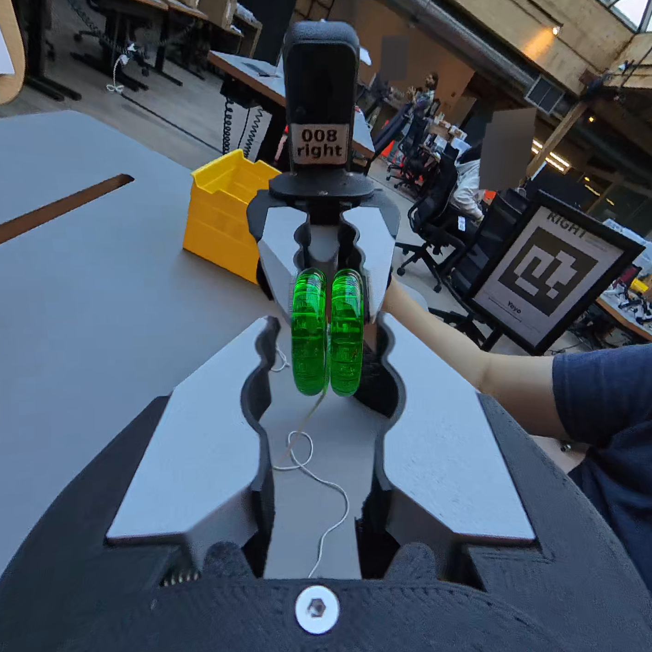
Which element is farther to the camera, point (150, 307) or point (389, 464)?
point (150, 307)

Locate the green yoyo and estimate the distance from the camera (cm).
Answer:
(327,331), 15.3 cm

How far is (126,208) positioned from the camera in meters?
0.528

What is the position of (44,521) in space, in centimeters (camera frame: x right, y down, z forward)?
(-5.0, 3.5, 6.4)

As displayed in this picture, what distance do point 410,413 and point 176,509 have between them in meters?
0.053

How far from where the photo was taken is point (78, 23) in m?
4.449

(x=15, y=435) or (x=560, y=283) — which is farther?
(x=560, y=283)

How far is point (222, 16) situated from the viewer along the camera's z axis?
17.140ft

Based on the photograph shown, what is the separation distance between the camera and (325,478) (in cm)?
33.5

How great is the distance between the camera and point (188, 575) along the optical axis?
0.207 ft

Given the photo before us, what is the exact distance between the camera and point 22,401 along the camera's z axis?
26.3 cm

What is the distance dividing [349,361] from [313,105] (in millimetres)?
181

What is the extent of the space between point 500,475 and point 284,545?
9.86 inches

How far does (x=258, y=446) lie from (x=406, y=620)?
0.140 feet

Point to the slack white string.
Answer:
(319, 479)

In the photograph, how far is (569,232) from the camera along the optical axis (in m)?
0.829

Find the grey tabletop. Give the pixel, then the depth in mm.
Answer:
(30,317), 321 mm

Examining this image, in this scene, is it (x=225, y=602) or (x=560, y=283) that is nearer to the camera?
(x=225, y=602)

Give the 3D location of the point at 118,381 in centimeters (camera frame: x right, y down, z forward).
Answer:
(-17.5, 5.0, 31.2)

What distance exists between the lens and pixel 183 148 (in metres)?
3.129
